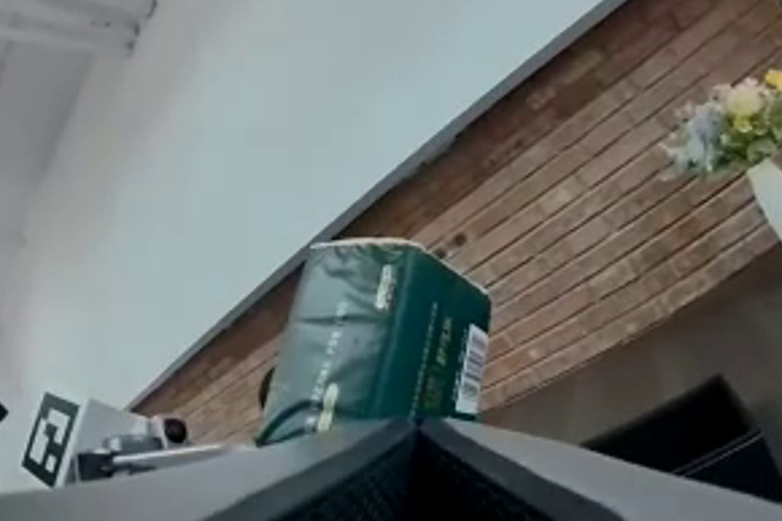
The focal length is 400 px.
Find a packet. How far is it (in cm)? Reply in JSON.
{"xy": [395, 327], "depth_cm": 15.8}
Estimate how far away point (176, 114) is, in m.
1.369
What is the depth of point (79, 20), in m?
1.319
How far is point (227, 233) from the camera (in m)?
1.270
